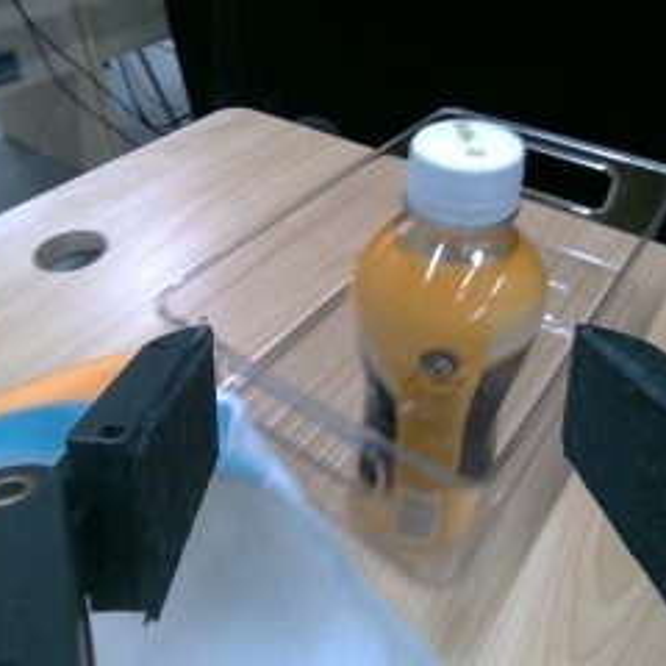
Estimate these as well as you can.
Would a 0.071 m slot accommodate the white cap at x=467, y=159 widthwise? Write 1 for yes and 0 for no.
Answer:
1
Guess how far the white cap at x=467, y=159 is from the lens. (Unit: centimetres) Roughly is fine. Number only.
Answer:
15
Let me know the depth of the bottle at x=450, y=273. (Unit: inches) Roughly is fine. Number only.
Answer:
7
